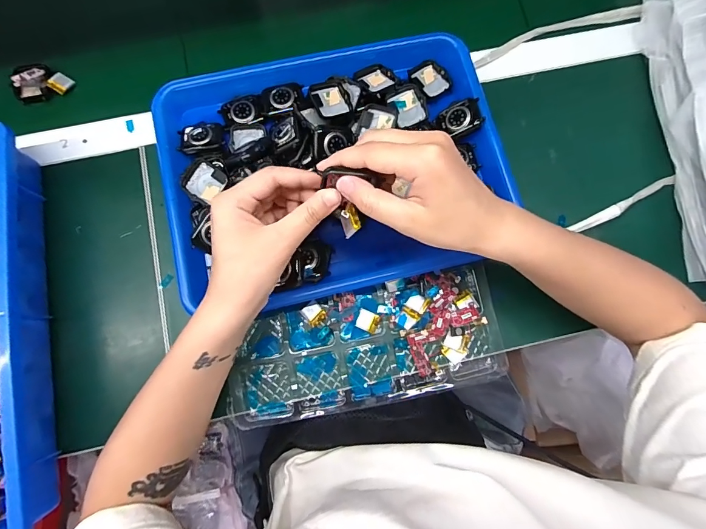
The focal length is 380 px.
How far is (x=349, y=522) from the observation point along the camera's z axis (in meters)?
0.269

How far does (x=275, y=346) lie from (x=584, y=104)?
43.0 cm

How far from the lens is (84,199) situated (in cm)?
40.1

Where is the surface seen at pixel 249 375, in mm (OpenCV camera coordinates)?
(-100, 108, 365)

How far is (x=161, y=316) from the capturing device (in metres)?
0.376

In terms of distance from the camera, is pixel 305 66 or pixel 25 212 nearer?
pixel 25 212

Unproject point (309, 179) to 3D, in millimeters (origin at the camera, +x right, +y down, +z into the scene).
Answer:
(-32, -63, 281)

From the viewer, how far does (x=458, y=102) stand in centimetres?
38.4

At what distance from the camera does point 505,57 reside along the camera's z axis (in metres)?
0.428

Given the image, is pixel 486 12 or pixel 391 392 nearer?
pixel 391 392

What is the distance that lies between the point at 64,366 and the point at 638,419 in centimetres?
50.8

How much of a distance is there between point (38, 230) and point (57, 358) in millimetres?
127

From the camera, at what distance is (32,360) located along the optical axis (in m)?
0.338

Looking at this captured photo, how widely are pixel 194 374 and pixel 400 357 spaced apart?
0.621 feet

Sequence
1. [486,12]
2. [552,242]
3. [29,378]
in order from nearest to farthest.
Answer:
[552,242] < [29,378] < [486,12]

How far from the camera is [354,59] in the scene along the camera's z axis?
416mm

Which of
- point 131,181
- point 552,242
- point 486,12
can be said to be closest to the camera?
point 552,242

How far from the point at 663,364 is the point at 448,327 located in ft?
0.533

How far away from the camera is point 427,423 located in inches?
17.77

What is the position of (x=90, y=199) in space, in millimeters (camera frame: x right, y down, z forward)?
(-279, -69, 401)

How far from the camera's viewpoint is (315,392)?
36.4cm

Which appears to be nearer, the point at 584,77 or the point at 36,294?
the point at 36,294

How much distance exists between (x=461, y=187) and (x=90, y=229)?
375mm
